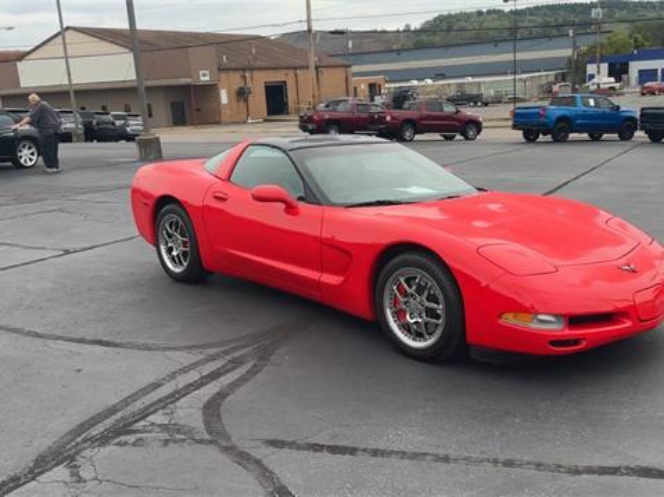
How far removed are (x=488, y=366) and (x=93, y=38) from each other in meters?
57.1

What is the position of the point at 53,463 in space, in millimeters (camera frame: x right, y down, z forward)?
(-1287, 994, 3415)

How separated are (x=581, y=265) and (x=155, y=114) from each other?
5418 centimetres

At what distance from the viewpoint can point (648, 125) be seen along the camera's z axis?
2425 centimetres

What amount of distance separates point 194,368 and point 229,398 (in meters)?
0.54

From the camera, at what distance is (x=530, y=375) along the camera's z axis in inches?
167

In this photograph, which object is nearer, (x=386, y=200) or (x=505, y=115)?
(x=386, y=200)

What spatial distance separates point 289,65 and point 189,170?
5918 cm

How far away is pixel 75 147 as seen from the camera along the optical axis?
29225mm

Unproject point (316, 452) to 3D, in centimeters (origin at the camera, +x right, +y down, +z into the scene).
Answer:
(-7, 96, 343)

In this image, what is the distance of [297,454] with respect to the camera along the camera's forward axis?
11.2 ft

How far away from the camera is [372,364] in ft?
14.7

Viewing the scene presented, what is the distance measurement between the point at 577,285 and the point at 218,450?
2090 mm

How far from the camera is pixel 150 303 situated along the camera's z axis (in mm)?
5979

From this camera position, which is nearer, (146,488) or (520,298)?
(146,488)

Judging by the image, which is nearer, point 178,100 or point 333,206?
point 333,206

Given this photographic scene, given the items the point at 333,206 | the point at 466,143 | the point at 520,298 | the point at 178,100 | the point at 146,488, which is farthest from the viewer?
the point at 178,100

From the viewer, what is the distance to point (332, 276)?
492cm

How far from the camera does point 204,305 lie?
5.85 metres

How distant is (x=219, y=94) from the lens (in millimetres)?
55482

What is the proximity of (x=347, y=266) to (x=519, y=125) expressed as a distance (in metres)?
22.8

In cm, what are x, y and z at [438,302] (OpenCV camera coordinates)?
(64, 32, 434)

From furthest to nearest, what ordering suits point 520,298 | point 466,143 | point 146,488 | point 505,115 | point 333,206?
point 505,115
point 466,143
point 333,206
point 520,298
point 146,488
